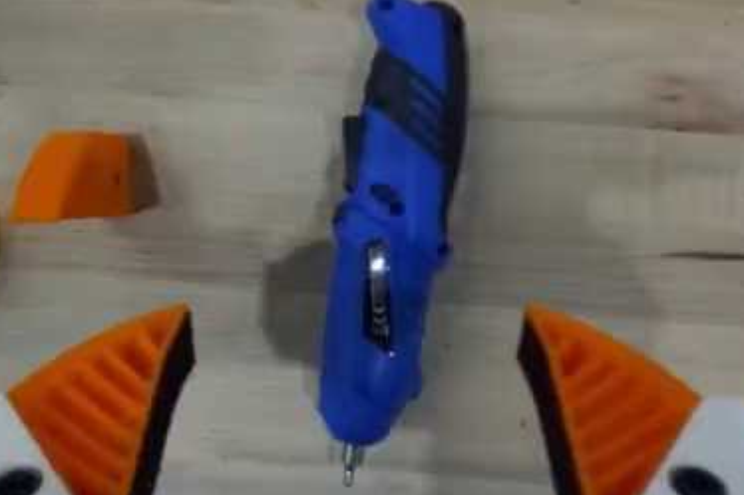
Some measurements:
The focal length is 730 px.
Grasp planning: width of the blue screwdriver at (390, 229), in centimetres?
5.3 centimetres
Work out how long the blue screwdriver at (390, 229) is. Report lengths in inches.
8.8 inches
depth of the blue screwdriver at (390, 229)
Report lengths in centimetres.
32.1 centimetres
